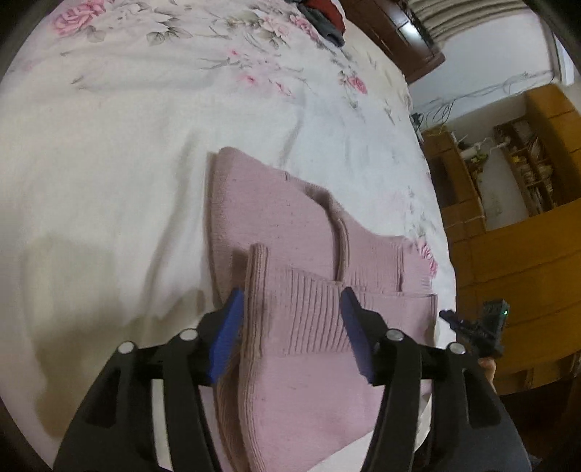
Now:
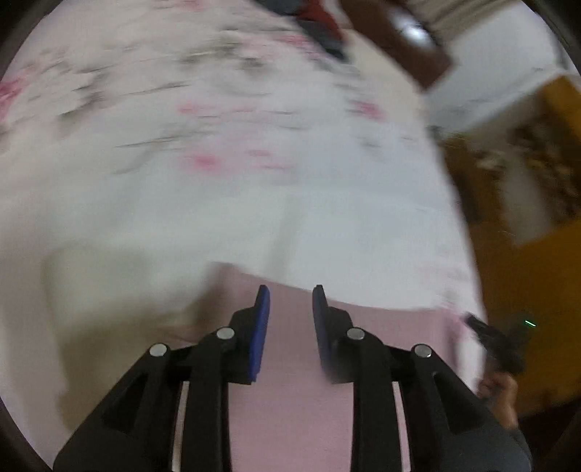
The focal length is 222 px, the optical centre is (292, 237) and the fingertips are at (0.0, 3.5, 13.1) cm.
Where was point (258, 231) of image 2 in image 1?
[278, 122]
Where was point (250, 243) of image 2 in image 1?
[273, 127]
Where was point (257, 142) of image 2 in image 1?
[277, 79]
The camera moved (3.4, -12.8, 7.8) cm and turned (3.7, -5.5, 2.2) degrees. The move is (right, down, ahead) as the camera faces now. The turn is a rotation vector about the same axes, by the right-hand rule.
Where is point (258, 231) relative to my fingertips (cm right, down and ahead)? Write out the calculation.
Same point in image 1: (278, 122)
Lens distortion: too large to triangulate
Depth by eye ≈ 19.8 cm
Right of the camera = (x - centre x) · depth / focal length = (258 - 292) · 19.8 / 222 = -3.0 cm
Down from the camera = (y - centre y) · depth / focal length = (231 - 237) · 19.8 / 222 = -0.5 cm
From the fingertips = (right, down, depth) - fingertips = (-3.0, -0.5, 19.8) - (0.0, 3.5, 13.1) = (-3.0, -4.0, 6.7) cm
Between the fingers? no
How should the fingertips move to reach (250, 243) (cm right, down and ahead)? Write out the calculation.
Same point in image 1: (273, 127)
Lens distortion: too large to triangulate
Depth by eye ≈ 18.9 cm
Right of the camera = (x - centre x) · depth / focal length = (250 - 292) · 18.9 / 222 = -3.6 cm
Down from the camera = (y - centre y) · depth / focal length = (243 - 237) · 18.9 / 222 = 0.5 cm
From the fingertips = (right, down, depth) - fingertips = (-3.6, 0.5, 18.9) - (0.0, 3.5, 13.1) = (-3.6, -3.0, 5.8) cm
Between the fingers? no
